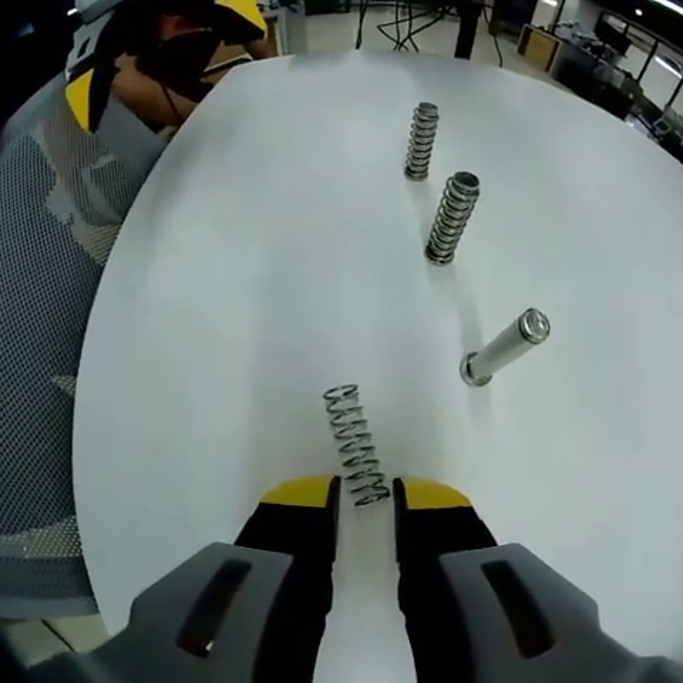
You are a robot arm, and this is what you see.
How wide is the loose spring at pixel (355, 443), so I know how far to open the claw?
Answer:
1.6 cm
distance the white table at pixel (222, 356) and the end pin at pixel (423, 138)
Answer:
I'd say 17.2 cm.
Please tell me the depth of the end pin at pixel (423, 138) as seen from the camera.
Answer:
Around 15.1 cm.
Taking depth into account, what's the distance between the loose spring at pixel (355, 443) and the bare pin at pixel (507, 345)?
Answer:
Just about 7.6 cm.
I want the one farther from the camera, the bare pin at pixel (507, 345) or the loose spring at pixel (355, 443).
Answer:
Farther: the loose spring
